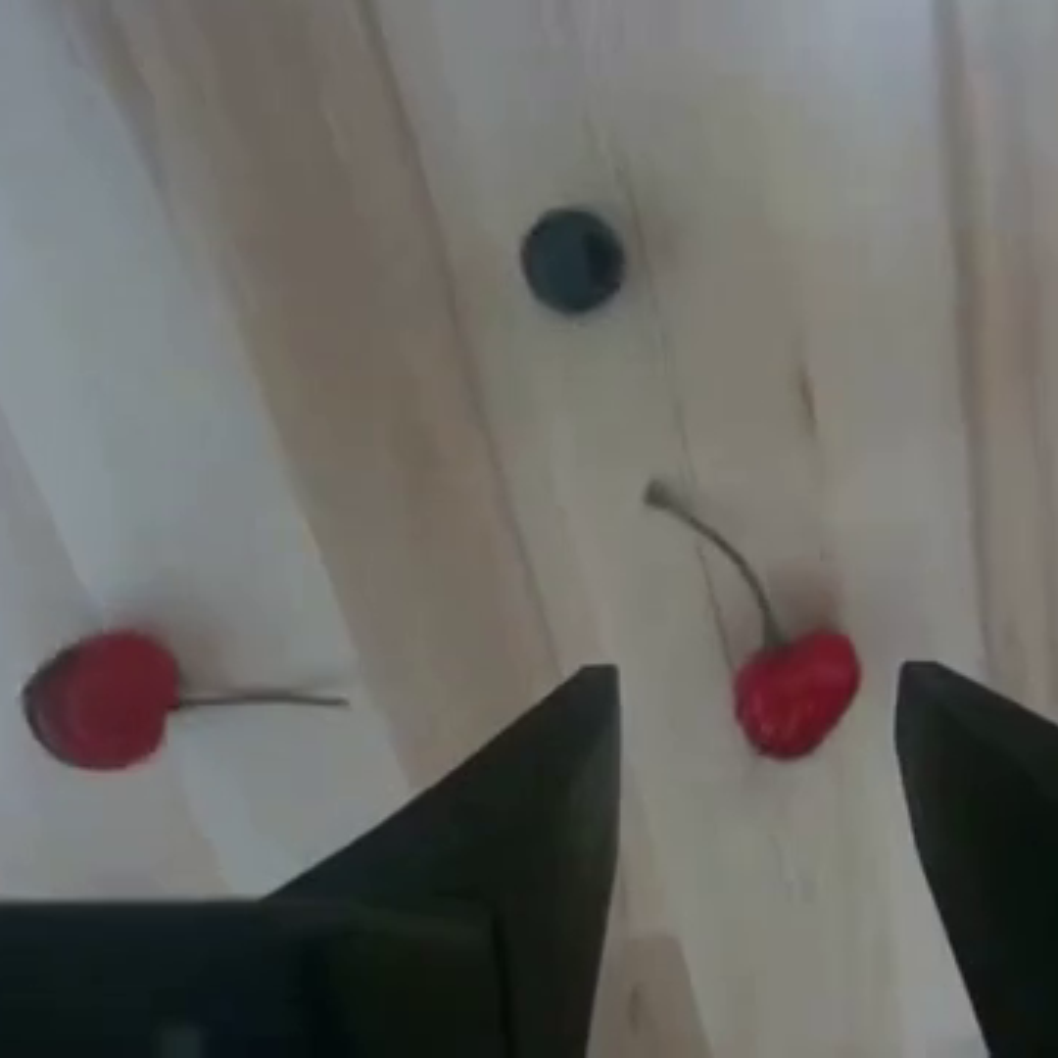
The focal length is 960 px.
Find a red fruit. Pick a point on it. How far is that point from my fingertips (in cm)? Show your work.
Where the fingertips would meet: pixel (762, 696), depth ≈ 10.9 cm
Red fruit: pixel (101, 692), depth ≈ 15.9 cm
Forward = object depth − fingertip depth = 15.9 − 10.9 = 5.0 cm
Right of the fingertips ≈ -10.6 cm
Down from the fingertips ≈ 0.8 cm
Distance = √(forward² + right² + down²) = √(5.0² + (-10.6)² + 0.8²) = 11.7 cm
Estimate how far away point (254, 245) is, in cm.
14.6
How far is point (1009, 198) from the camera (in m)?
0.144
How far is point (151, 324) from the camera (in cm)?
15.0
